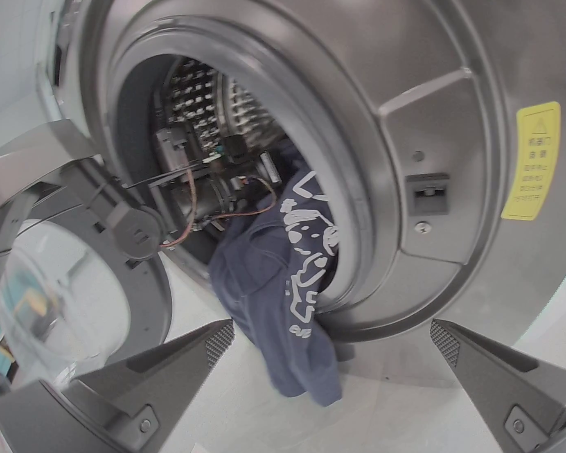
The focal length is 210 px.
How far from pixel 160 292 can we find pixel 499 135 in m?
0.450

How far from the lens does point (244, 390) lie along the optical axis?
51.3 cm

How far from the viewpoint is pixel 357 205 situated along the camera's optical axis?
0.364 feet

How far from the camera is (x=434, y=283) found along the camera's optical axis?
12.0 cm

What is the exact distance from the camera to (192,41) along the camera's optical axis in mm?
88

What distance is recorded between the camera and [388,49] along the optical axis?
0.184 ft

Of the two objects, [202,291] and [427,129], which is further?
[202,291]

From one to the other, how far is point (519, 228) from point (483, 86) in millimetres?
70

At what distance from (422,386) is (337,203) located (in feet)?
1.551

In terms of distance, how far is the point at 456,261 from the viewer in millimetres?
98

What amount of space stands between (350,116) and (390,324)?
0.196m

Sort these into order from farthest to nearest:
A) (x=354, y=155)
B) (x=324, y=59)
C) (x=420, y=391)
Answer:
(x=420, y=391)
(x=354, y=155)
(x=324, y=59)

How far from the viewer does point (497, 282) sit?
0.087 meters

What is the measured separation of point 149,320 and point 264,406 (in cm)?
35.2

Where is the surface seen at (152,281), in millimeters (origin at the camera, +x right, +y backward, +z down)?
(-225, -340, 93)

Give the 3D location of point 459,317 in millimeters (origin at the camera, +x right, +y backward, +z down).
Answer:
(136, -124, 76)

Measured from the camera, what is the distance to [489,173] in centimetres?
6.0

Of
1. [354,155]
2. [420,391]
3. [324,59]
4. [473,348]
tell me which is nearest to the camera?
[473,348]

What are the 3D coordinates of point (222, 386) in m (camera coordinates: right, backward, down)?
(-0.196, -0.547, 0.469)

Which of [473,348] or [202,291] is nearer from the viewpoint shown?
[473,348]

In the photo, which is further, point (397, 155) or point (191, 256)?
point (191, 256)

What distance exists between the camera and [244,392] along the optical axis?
1.664 ft
